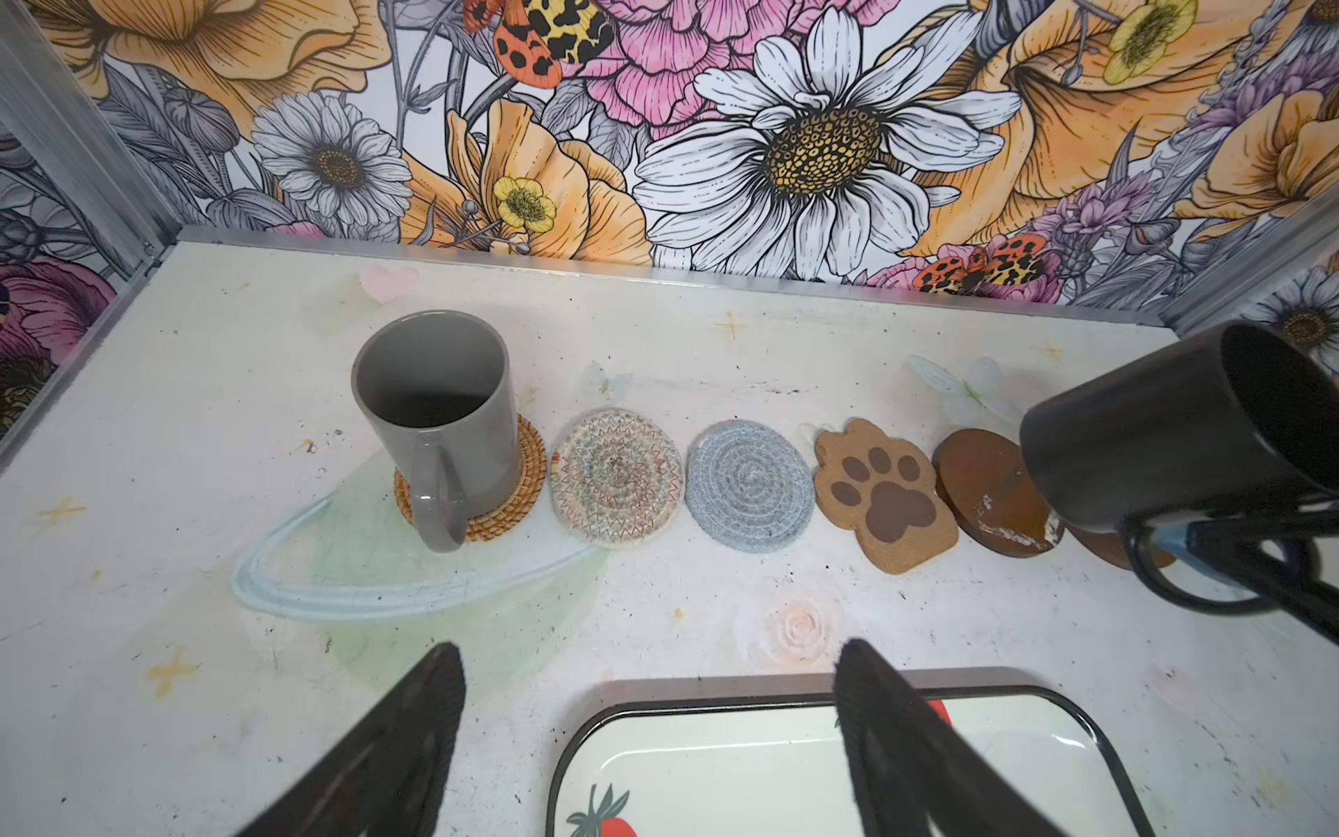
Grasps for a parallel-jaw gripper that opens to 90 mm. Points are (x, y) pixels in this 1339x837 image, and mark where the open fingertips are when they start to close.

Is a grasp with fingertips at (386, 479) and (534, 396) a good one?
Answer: Yes

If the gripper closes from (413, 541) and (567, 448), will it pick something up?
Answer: No

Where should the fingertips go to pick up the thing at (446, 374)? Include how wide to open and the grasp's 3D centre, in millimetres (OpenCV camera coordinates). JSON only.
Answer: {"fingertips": [[373, 456], [525, 386]], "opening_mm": 90, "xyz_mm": [-116, 9, 276]}

